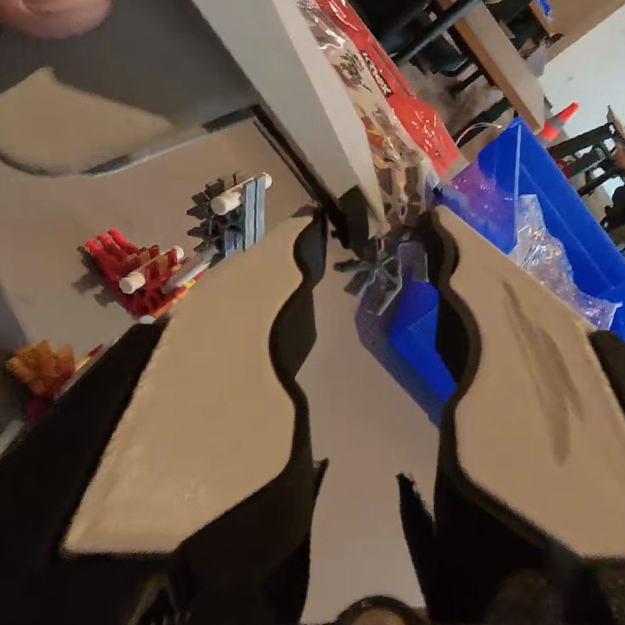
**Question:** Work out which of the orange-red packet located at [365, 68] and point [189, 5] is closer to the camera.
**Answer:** It's point [189, 5].

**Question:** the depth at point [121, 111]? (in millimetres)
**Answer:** 108 millimetres from the camera.

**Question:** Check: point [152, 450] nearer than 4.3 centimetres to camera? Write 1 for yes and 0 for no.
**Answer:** 0

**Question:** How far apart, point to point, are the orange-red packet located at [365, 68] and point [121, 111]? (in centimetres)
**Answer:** Estimated: 48.9 centimetres.

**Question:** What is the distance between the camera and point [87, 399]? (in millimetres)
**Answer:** About 86 millimetres.

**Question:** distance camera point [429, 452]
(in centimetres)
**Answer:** It's roughly 33.2 centimetres from the lens.

